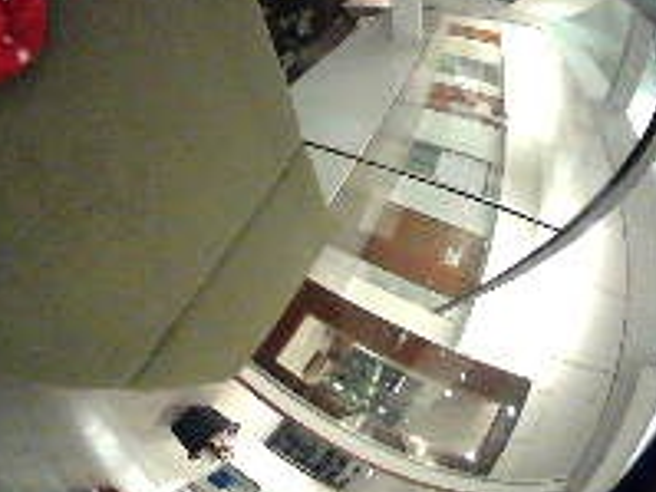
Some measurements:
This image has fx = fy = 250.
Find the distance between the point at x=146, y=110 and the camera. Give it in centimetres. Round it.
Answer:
About 22 cm.
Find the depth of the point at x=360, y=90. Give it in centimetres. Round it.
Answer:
About 280 cm.
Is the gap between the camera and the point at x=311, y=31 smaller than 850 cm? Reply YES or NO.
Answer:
YES.
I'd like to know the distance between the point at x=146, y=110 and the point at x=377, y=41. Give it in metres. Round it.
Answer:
About 4.72 m.
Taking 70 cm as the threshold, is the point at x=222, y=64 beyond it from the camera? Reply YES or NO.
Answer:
NO.
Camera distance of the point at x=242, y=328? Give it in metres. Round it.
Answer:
About 0.76 m.
